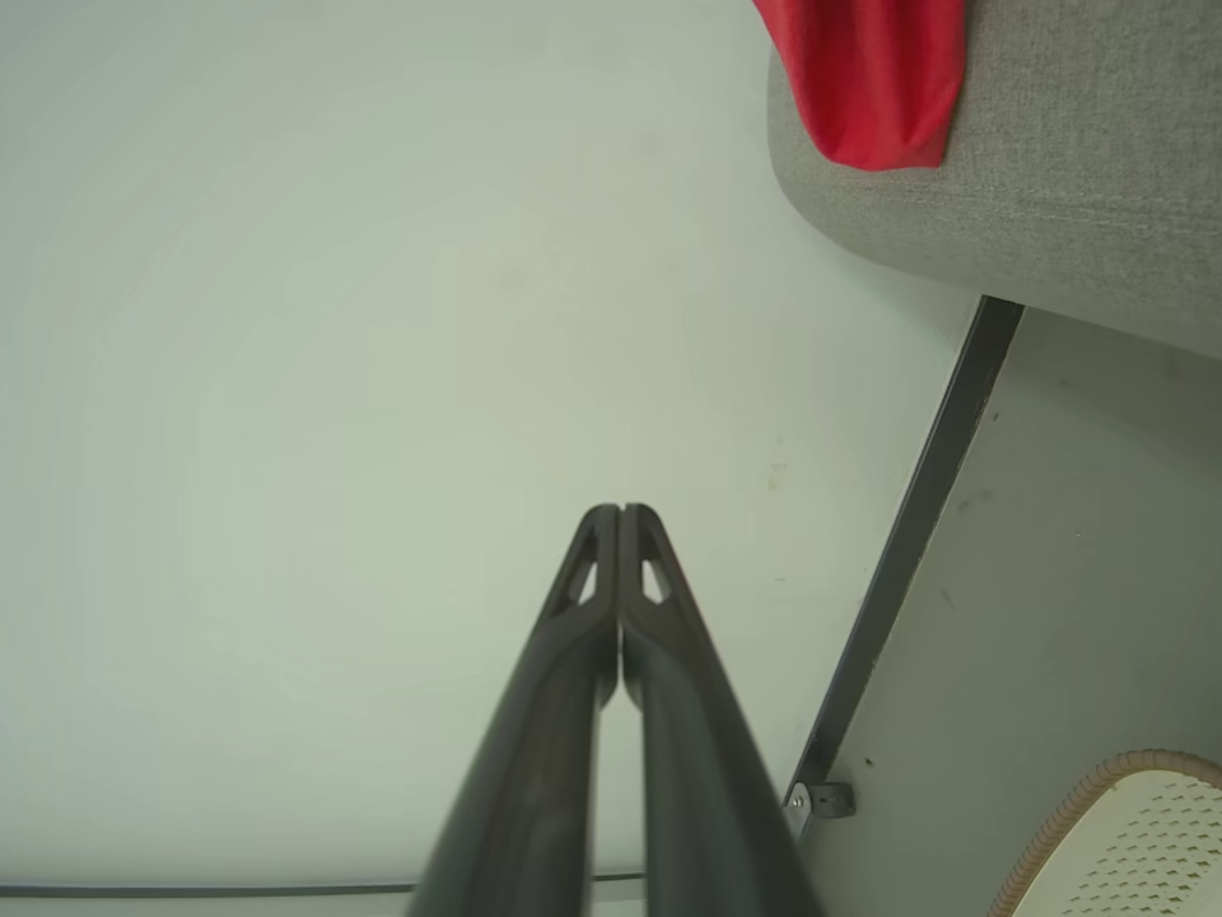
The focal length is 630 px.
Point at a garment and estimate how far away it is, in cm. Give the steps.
Location: (871, 52)
Edge pixels: (791, 85), (960, 85)
Span in the image = 960 - 791 = 169 px
Real span ≈ 5.9 cm
Depth = focal length · real span / span in the image = 630 · 5.9 / 169 = 22.0 cm
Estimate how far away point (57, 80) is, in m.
0.400
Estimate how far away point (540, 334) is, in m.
0.543
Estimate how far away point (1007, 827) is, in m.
0.599
